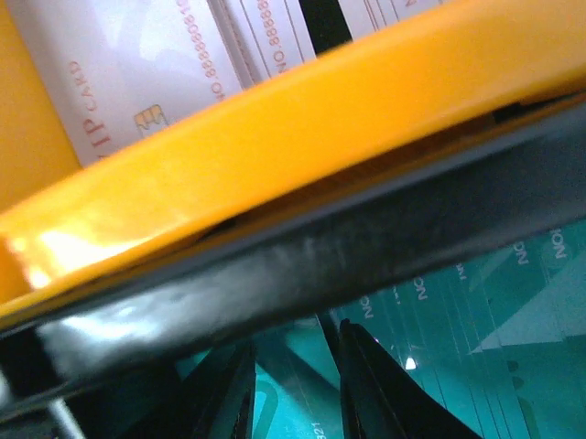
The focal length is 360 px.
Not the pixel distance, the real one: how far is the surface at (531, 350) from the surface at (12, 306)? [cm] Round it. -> About 11 centimetres.
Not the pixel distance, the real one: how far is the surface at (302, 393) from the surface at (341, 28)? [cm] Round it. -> About 10 centimetres.
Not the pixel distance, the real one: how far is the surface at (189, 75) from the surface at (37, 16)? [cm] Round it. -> About 4 centimetres.
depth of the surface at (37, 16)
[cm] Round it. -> About 9 centimetres.
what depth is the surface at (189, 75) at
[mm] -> About 90 millimetres.
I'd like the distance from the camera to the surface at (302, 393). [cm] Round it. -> About 10 centimetres.
